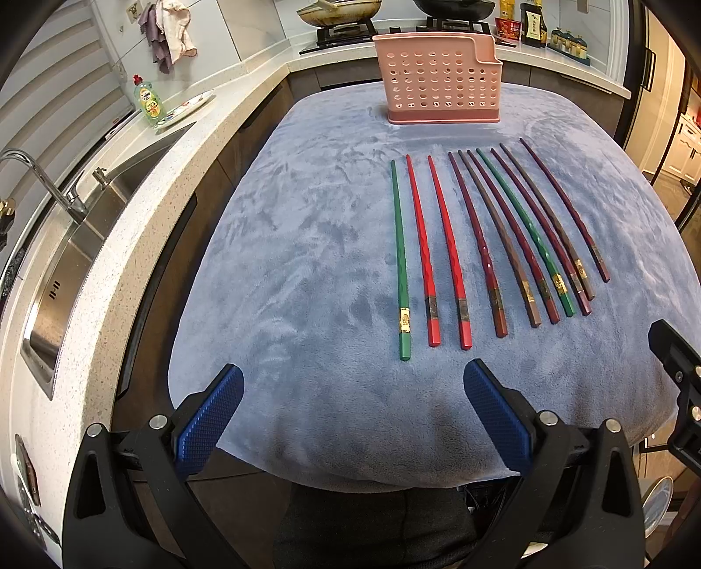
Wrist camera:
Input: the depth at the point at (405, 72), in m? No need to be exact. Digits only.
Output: 0.28
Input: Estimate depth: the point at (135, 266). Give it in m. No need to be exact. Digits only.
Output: 0.23
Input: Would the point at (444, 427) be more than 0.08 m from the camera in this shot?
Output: Yes.
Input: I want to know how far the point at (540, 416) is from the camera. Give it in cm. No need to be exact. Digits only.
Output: 6
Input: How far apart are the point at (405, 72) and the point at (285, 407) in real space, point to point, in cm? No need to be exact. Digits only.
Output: 42
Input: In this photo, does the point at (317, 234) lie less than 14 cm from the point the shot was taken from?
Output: No.
